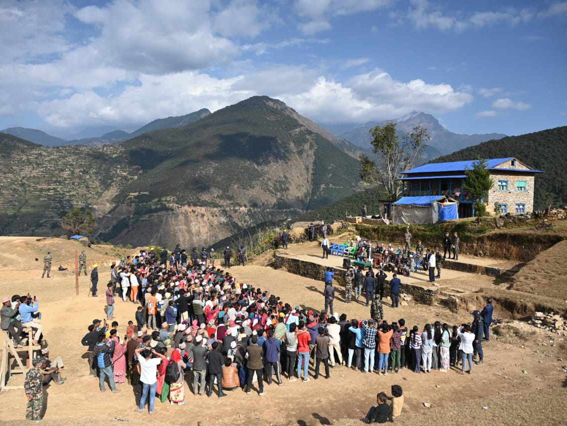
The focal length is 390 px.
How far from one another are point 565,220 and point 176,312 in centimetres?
2206

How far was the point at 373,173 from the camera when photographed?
142ft

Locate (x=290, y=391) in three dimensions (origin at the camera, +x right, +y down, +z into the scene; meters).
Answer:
(0.18, 4.63, 10.17)

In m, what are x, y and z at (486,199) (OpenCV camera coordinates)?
(16.66, -1.10, 32.40)

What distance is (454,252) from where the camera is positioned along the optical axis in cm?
2319

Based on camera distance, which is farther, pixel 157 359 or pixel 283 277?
pixel 283 277

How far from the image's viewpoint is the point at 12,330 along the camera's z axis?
11.2 m

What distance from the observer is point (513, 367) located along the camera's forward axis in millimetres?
11645

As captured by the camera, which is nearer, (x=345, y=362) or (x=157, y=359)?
(x=157, y=359)

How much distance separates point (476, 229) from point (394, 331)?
1647 cm

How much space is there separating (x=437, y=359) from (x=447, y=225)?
17.0 m

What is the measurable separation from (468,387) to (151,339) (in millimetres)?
8465

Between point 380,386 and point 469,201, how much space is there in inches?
1064

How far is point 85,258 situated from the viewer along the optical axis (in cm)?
2483

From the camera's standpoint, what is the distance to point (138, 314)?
42.4ft

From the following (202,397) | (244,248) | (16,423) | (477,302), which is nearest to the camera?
(16,423)

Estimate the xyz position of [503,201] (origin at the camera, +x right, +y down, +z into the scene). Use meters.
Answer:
(18.88, -0.98, 33.83)

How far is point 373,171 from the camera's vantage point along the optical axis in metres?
43.4

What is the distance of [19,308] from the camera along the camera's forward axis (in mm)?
11741

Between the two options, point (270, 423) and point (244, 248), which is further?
point (244, 248)

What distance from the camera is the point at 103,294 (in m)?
19.0

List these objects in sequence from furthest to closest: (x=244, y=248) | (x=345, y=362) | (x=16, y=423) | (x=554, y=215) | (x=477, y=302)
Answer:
(x=244, y=248)
(x=554, y=215)
(x=477, y=302)
(x=345, y=362)
(x=16, y=423)

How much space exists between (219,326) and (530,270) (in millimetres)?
14553
